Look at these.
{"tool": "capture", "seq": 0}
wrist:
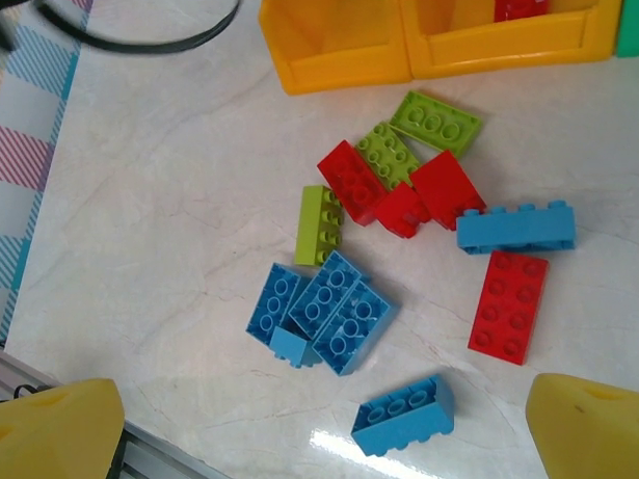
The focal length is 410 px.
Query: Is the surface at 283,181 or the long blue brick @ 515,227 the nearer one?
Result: long blue brick @ 515,227
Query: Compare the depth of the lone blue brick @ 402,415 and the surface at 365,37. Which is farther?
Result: surface at 365,37
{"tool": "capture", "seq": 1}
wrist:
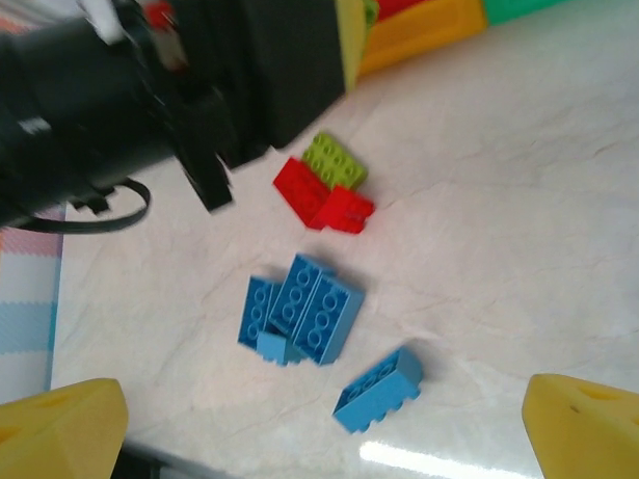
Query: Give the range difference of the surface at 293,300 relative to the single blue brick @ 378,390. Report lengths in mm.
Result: 73
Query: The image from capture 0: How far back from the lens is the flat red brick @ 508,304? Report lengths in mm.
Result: 243
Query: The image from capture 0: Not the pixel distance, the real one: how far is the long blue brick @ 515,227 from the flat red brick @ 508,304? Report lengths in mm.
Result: 47
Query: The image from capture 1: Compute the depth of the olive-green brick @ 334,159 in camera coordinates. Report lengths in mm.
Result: 341
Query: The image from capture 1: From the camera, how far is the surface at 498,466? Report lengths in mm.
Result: 246
